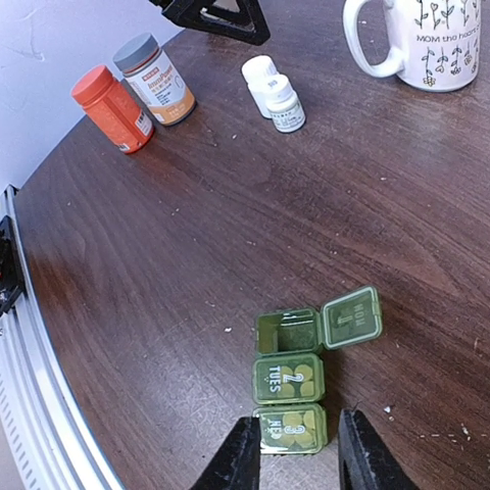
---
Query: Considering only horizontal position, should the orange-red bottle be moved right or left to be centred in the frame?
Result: right
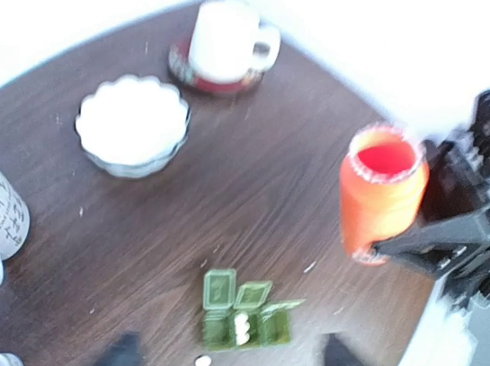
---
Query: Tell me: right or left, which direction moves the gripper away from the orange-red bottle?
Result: left
